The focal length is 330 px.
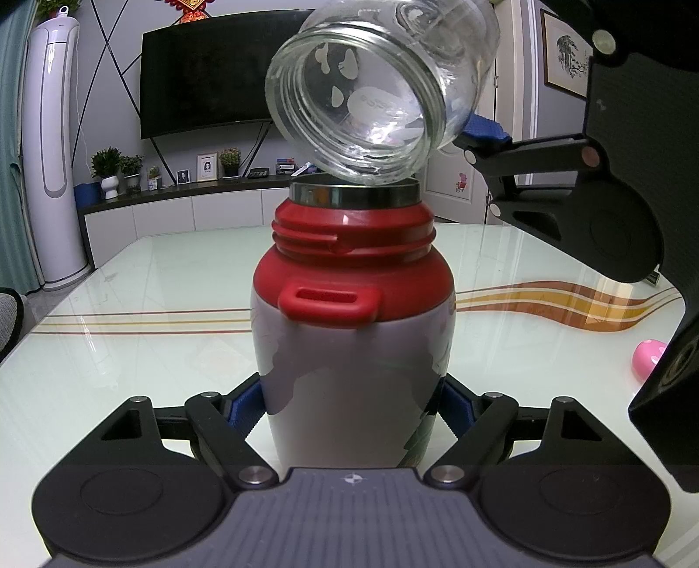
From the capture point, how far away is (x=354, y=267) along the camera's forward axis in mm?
88

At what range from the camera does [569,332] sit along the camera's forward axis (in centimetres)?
26.6

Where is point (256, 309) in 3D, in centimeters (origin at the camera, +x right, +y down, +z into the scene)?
(-3.0, 0.3, 10.0)

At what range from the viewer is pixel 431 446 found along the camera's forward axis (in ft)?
0.550

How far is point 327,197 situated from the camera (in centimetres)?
8.5

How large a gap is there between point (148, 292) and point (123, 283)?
60 millimetres

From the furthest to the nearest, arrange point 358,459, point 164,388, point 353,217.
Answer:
point 164,388, point 358,459, point 353,217

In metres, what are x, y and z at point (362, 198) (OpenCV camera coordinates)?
(0.003, -0.028, 0.085)

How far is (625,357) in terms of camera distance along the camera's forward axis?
0.226 metres

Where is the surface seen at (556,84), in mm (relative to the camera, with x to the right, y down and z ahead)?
(1385, -1465, 1516)

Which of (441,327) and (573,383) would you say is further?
(573,383)

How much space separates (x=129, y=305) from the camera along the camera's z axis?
29.1 cm

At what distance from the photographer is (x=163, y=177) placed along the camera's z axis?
1.585 metres

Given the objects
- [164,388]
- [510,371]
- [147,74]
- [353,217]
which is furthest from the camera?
[147,74]

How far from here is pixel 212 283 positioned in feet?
1.121

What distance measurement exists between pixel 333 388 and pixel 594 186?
0.119m

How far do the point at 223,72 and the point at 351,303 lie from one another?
1808mm

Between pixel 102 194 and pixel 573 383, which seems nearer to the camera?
pixel 573 383

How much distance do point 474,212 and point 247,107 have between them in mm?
1686

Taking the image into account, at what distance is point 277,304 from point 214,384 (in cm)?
14.6

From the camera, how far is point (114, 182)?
1.470 meters

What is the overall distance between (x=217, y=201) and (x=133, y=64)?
45.19 inches
